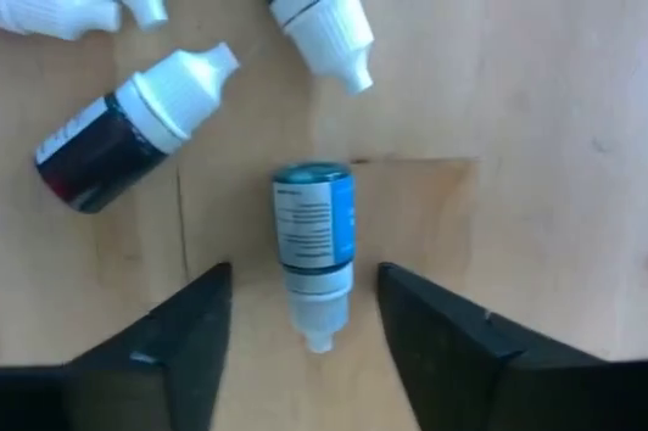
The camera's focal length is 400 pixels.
Question: Distance between end-effector fingertips and the white dropper cap at (60, 18), in centimeters?
Answer: 8.5

